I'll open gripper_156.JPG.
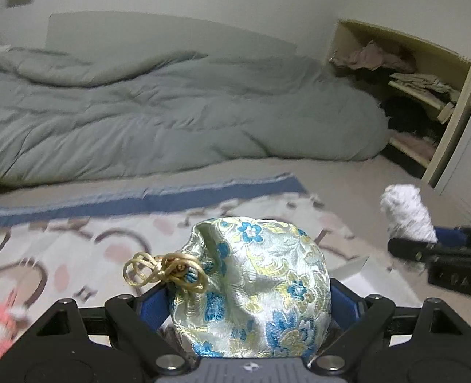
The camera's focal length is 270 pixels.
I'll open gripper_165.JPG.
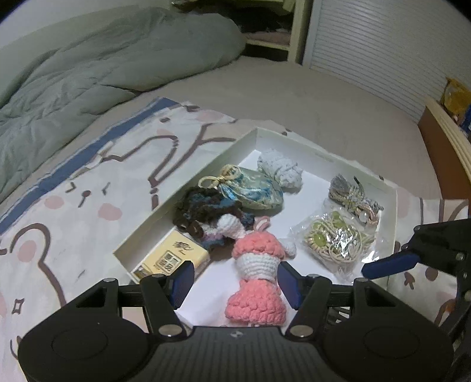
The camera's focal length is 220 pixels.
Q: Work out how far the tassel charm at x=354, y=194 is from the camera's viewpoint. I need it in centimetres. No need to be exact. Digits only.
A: 30
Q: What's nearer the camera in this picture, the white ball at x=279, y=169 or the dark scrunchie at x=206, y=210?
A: dark scrunchie
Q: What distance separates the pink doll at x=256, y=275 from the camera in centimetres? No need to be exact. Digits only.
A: 21
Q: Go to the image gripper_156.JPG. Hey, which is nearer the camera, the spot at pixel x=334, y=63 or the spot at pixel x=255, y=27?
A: spot at pixel x=255, y=27
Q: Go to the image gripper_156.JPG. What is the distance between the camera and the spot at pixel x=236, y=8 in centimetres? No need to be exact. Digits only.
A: 103
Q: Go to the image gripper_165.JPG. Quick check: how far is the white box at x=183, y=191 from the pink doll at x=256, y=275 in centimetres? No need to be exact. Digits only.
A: 14
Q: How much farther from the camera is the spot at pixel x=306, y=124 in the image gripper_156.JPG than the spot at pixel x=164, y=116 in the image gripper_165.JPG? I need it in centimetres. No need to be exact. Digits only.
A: 46
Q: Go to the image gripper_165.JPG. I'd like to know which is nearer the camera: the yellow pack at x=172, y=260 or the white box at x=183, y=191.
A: yellow pack
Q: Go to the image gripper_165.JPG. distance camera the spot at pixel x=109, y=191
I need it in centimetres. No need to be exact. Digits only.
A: 33
